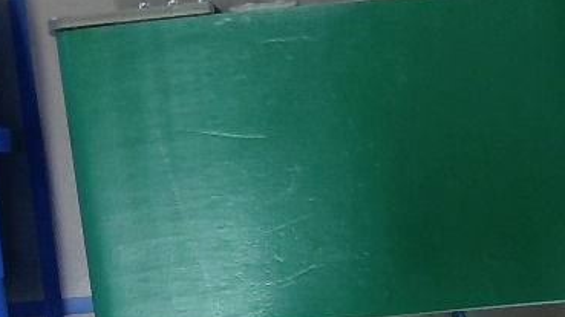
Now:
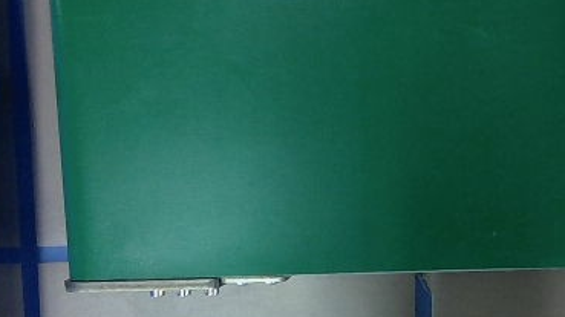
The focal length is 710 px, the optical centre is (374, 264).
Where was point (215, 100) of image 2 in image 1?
[234, 146]
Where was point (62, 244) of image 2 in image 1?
[86, 295]
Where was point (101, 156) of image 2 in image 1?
[121, 212]
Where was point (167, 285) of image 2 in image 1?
out of view
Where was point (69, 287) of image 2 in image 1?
out of view
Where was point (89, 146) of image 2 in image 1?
[107, 201]
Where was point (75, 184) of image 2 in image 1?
[96, 242]
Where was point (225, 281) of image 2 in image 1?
out of view
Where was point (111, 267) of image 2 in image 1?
out of view
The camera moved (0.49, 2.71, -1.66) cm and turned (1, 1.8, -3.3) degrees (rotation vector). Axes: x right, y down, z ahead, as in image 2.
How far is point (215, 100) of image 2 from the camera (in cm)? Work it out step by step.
In image 1: (234, 146)
Lens distortion: small
Corrected for the turn = (234, 146) rotated by (-1, -1.8, 3.3) degrees = (218, 149)
Disparity in y = 149 - 100 = 49 px
Pixels from centre = 149 - 264 = -115 px
Depth = (focal length * move down - pixels from centre * move ahead) / disparity = (710 * 2.71 - (-115) * (-1.66)) / 49 = (1924.1 - 190.9) / 49 = 1733.2 / 49 = 35.4 cm
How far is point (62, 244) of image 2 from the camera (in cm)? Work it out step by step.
In image 1: (86, 295)
Lens distortion: small
Corrected for the turn = (86, 295) rotated by (-1, -1.8, 3.3) degrees = (58, 290)
Disparity in y = 290 - 244 = 46 px
Pixels from centre = 290 - 264 = 26 px
Depth = (focal length * move down - pixels from centre * move ahead) / disparity = (710 * 2.71 - 26 * (-1.66)) / 46 = (1924.1 - (-43.16)) / 46 = 1967.26 / 46 = 42.8 cm
